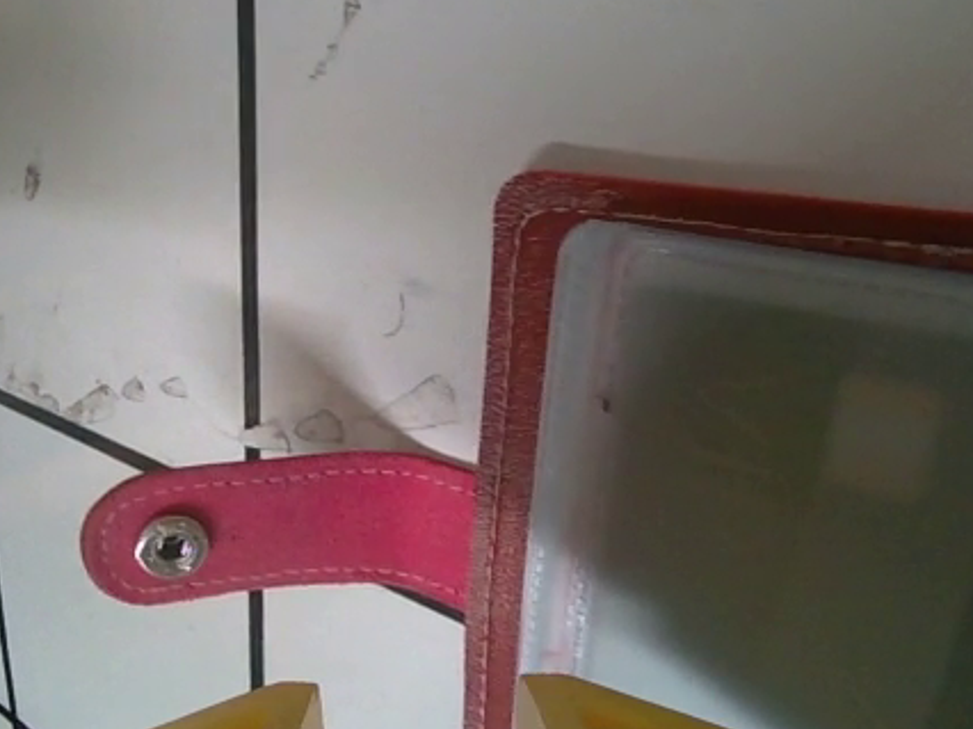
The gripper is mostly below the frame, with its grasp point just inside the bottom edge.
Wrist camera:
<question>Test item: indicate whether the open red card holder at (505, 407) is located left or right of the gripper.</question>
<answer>right</answer>
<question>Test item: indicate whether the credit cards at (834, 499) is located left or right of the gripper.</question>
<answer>right</answer>
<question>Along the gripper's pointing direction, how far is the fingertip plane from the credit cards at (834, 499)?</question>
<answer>0.6 cm</answer>
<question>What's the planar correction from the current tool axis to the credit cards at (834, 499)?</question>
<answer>right 4.0 cm, then up 2.4 cm</answer>
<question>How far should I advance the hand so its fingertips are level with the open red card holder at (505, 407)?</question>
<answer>3.2 cm</answer>
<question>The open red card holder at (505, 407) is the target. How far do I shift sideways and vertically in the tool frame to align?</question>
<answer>right 1.1 cm, then up 2.0 cm</answer>
